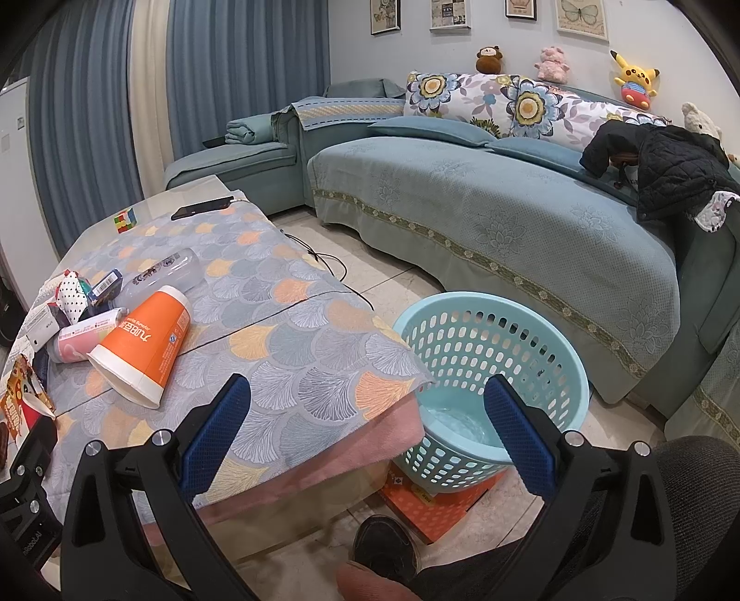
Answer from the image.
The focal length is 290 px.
Input: please estimate depth for the orange box at (x=440, y=504)
Use centimeters. Number only.
Output: 38.3
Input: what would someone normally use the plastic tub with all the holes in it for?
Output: holding laundry or other household items
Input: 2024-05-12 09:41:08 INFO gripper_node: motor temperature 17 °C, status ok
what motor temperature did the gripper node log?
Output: 17 °c
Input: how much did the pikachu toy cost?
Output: i can't tell what it cost from a photo.
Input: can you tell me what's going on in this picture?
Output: it's a living room seen from above a gripper, with a cluttered table on the left, a plastic basket on the floor, and a long sofa with plush toys along its back.
Input: Estimate the distance from the camera to the blue sofa at (x=486, y=208). Use centimeters. Number only.
Output: 67.5
